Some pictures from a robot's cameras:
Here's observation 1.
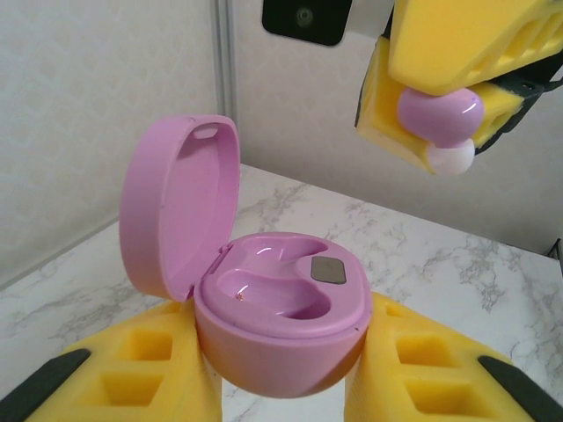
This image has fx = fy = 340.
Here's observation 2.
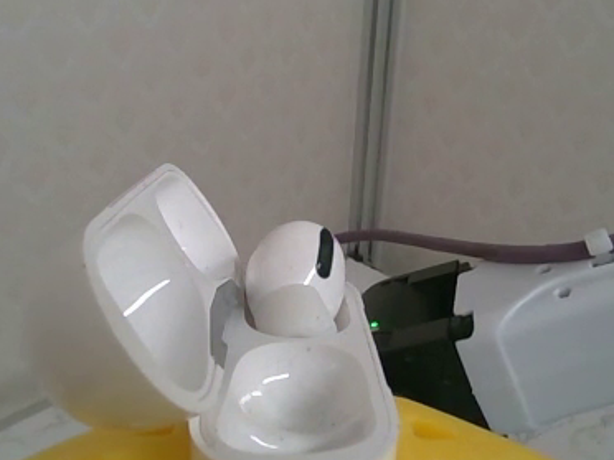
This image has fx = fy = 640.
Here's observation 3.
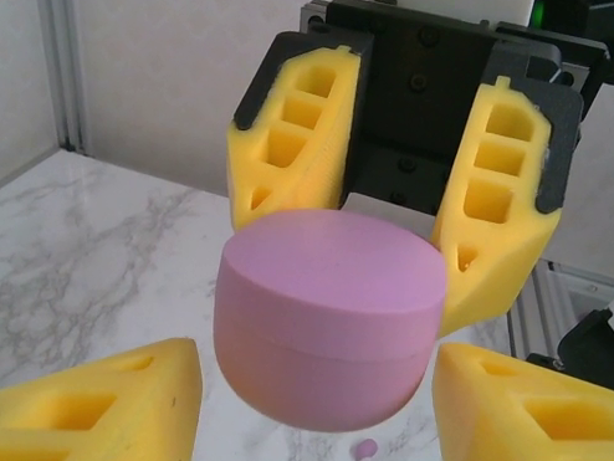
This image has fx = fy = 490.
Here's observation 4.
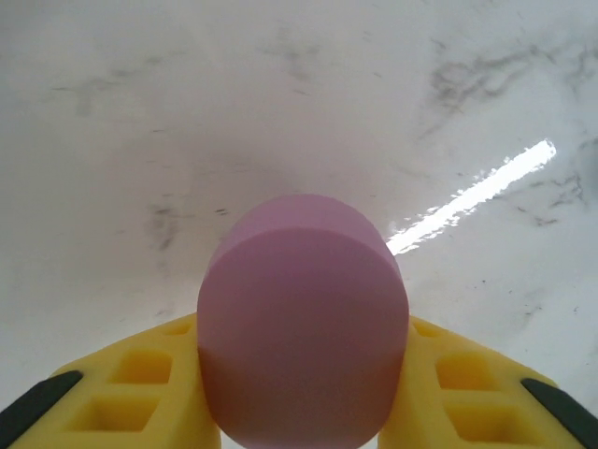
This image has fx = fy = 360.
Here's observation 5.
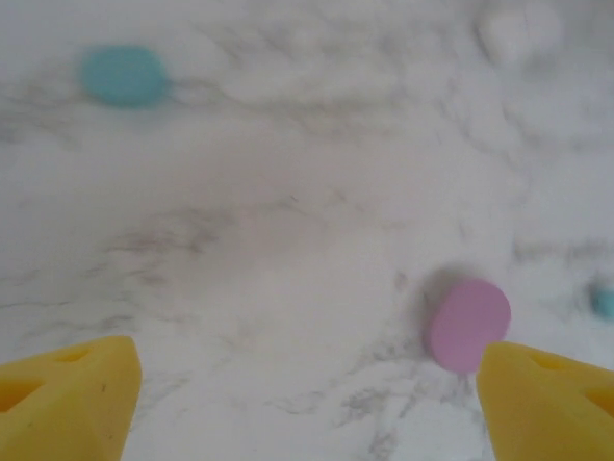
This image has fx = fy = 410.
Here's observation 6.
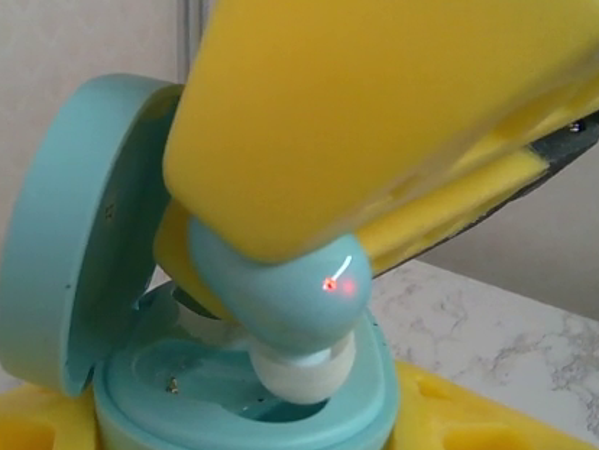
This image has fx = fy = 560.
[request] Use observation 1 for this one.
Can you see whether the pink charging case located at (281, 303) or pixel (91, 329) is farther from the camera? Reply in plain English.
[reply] The more distant is pixel (91, 329).
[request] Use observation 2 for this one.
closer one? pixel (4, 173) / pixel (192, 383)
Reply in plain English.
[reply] Pixel (192, 383) is closest.
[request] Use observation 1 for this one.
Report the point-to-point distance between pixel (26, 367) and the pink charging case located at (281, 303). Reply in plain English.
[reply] I get 17.8 inches.
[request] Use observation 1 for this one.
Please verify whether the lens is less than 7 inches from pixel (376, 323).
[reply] yes
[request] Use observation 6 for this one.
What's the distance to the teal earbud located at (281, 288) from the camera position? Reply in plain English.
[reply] The camera is 2.1 inches from the teal earbud located at (281, 288).
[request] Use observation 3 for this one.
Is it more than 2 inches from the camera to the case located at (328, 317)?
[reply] yes
